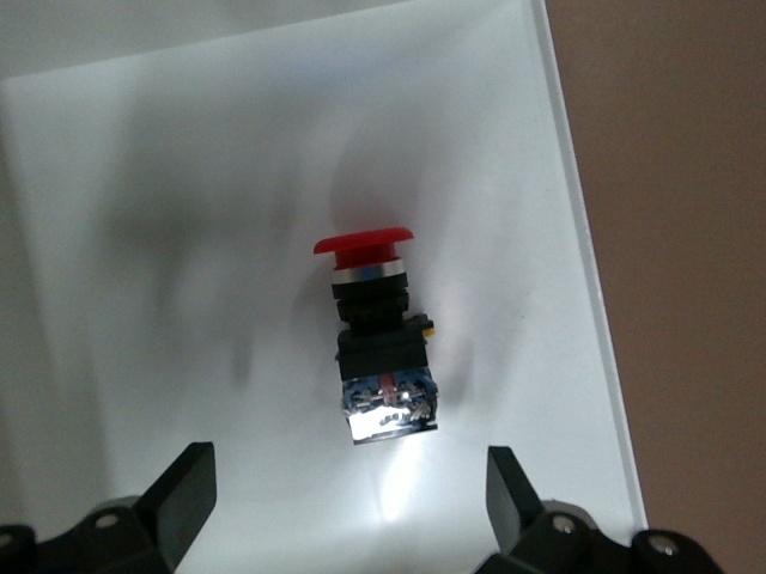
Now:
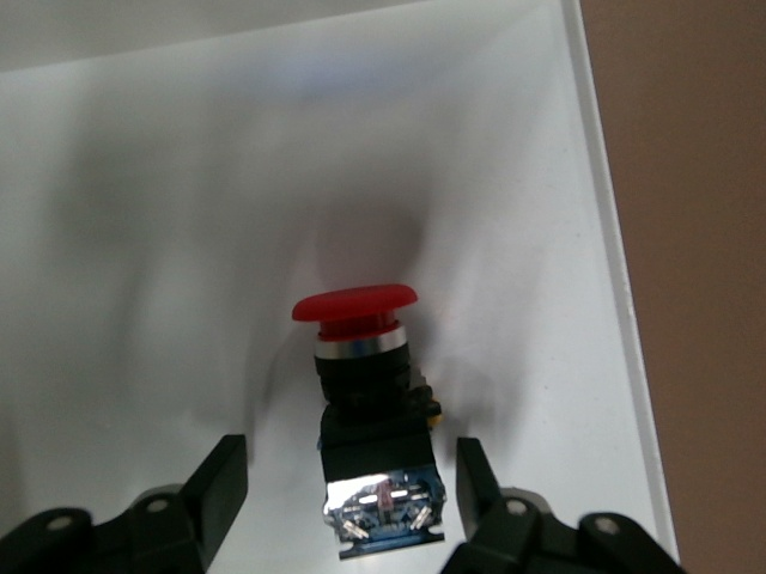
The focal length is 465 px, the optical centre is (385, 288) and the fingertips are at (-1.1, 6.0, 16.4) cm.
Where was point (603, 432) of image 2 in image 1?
[571, 354]
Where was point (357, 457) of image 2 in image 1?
[367, 361]
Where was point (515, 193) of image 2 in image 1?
[493, 155]
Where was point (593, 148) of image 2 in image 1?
[558, 118]
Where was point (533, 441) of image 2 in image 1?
[512, 363]
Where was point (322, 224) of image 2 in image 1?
[333, 182]
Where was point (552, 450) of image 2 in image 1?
[528, 370]
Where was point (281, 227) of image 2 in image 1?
[300, 186]
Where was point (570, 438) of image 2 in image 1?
[543, 359]
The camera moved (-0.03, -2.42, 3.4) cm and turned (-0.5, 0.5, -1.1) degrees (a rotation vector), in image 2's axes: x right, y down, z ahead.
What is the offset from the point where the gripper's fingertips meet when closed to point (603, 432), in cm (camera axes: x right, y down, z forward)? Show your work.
In image 1: (571, 354)
Lens distortion: small
Corrected for the turn = (571, 354) rotated by (0.5, -0.5, 1.1) degrees = (565, 353)
Disparity in y = 353 - 432 = -79 px
Pixels from centre = 353 - 288 = 65 px
Depth = (focal length * move down - pixels from centre * move ahead) / disparity = (465 * (-2.42) - 65 * 3.4) / (-79) = (-1125.3 - 221) / (-79) = -1346.3 / (-79) = 17.0 cm
Right of the camera = (x - centre x) * depth / focal length = (603 - 385) * 17.0 / 465 = 8.0 cm
Down from the camera = (y - centre y) * depth / focal length = (432 - 288) * 17.0 / 465 = 5.3 cm
From the fingertips = (right, down, depth) - fingertips = (8.0, 5.3, 17.0) - (-1.1, 6.0, 16.4) = (9.1, -0.7, 0.6) cm
Would the fingertips close on that exact spot? no
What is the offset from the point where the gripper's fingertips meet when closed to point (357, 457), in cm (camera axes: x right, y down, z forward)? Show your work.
In image 1: (367, 361)
Lens distortion: small
Corrected for the turn = (367, 361) rotated by (0.5, -0.5, 1.1) degrees = (362, 356)
Disparity in y = 356 - 457 = -101 px
Pixels from centre = 356 - 288 = 68 px
Depth = (focal length * move down - pixels from centre * move ahead) / disparity = (465 * (-2.42) - 68 * 3.4) / (-101) = (-1125.3 - 231.2) / (-101) = -1356.5 / (-101) = 13.4 cm
Right of the camera = (x - centre x) * depth / focal length = (357 - 385) * 13.4 / 465 = -0.8 cm
Down from the camera = (y - centre y) * depth / focal length = (457 - 288) * 13.4 / 465 = 4.9 cm
From the fingertips = (right, down, depth) - fingertips = (-0.8, 4.9, 13.4) - (-1.1, 6.0, 16.4) = (0.3, -1.1, -3.0) cm
Would the fingertips close on that exact spot? maybe
